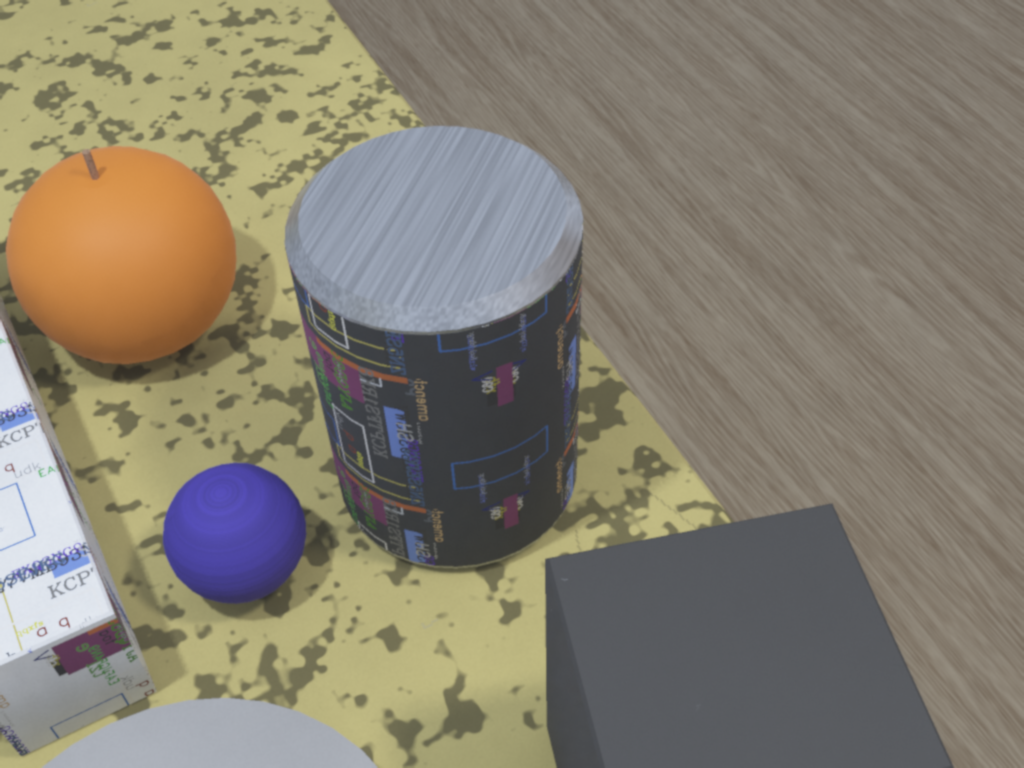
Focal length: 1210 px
Which one is more in the foreground, the ball seen at (234, 533) or the can seen at (444, 338)?
The can
What's the camera-distance offset of point (468, 59) beyond point (214, 481)? Answer in meters. Roughly is fine.
1.29 m
how much behind point (60, 419) is point (945, 264)
Answer in meters. Roughly is fine.
0.95 m
How far apart, point to point, are the ball seen at (234, 533) and the can seen at (444, 338)? Answer in meters. Roughly is fine.
0.09 m
Camera-to-point (774, 673) range? Answer in meters. Roughly is fine.
0.24 m
Tell me the distance between point (624, 726) and point (320, 459). Answer in meters. Roughly is fine.
0.18 m
What distance is there between point (214, 481) and point (774, 673)? Answer in meters. Roughly is fine.
0.17 m
